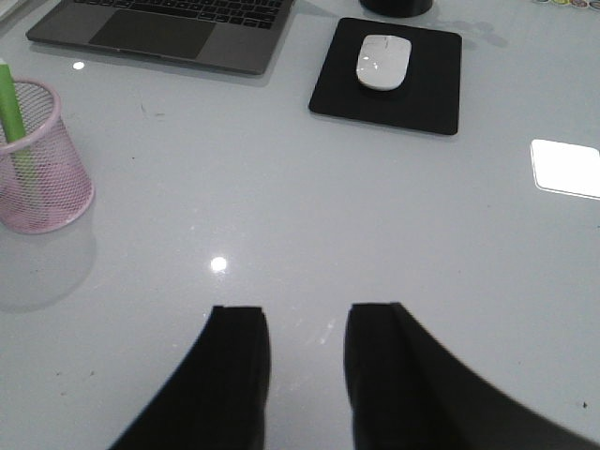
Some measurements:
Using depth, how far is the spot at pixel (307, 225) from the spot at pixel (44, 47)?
0.418 m

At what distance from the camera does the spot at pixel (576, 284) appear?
0.383 m

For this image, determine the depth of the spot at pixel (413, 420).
0.076 m

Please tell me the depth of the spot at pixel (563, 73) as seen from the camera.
0.572 m

